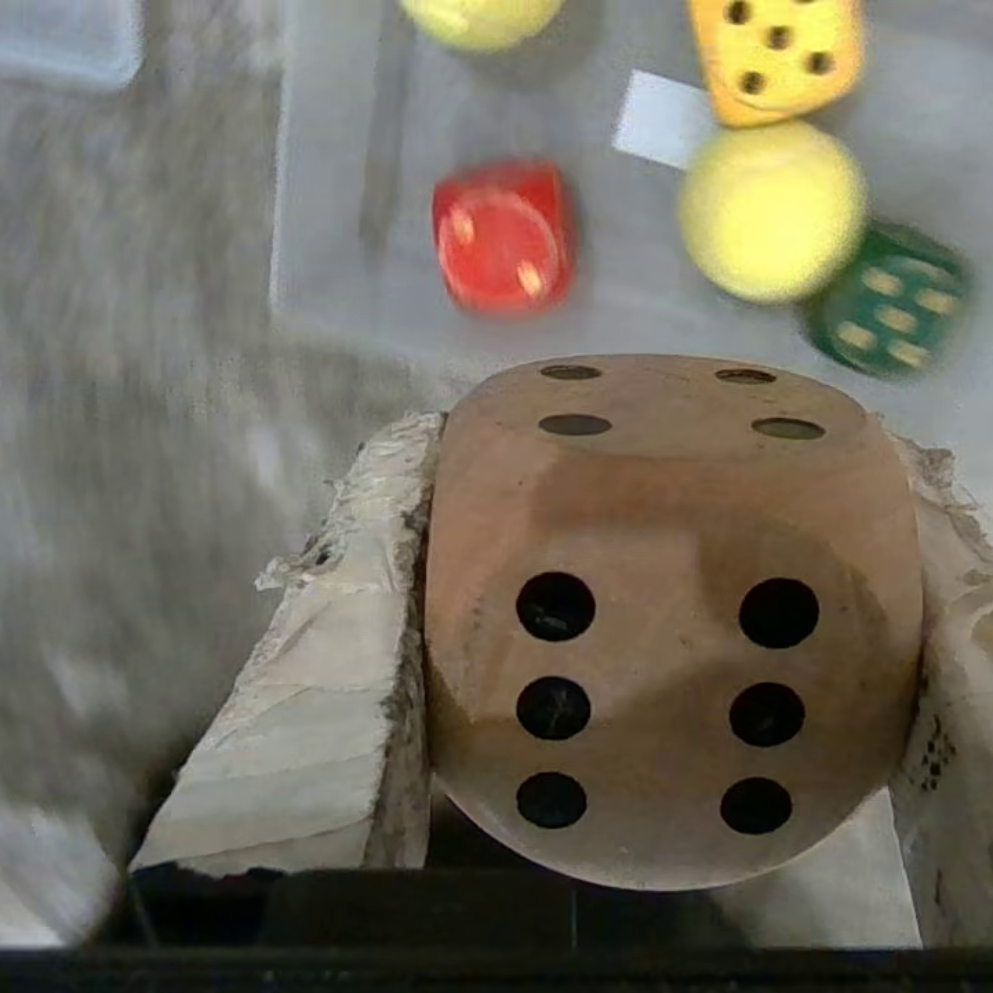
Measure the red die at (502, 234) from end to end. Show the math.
Real size: about 5.4 cm
Endpoints: (496, 165), (510, 314)
Apparent size = sqrt((510 - 496)^2 + (314 - 165)^2) = 150 px
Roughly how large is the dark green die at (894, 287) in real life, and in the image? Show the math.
Real size: about 5.3 cm
Endpoints: (851, 366), (923, 236)
Apparent size = sqrt((923 - 851)^2 + (366 - 236)^2) = 149 px
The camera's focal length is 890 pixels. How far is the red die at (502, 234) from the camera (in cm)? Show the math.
Distance from the camera = focal length * real size / apparent size = 890 * 5.4 / 150 = 32.0 cm
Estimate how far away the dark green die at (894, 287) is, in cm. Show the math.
Distance from the camera = focal length * real size / apparent size = 890 * 5.3 / 149 = 31.7 cm
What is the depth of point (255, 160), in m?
0.373
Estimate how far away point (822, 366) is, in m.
0.387
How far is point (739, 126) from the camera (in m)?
0.310
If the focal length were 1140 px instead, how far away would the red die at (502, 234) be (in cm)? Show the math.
Distance from the camera = focal length * real size / apparent size = 1140 * 5.4 / 150 = 41.0 cm
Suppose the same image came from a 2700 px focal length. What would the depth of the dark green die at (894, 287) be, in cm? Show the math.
Distance from the camera = focal length * real size / apparent size = 2700 * 5.3 / 149 = 96.0 cm
